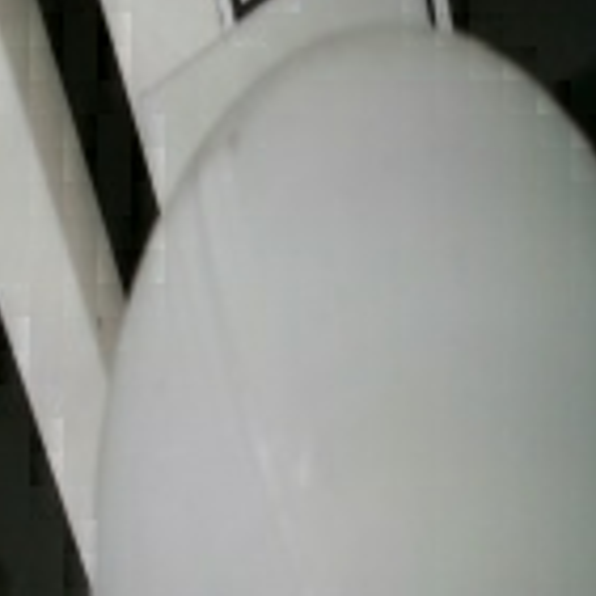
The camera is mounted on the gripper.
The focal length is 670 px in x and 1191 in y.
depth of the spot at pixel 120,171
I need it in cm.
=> Approximately 19.1 centimetres
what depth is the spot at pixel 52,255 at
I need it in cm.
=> Approximately 16.7 centimetres
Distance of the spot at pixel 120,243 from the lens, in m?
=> Approximately 0.196 metres
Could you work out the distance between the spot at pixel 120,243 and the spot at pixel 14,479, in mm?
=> Approximately 58 millimetres
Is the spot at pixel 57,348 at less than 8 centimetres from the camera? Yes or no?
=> No
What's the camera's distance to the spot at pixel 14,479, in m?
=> Approximately 0.210 metres
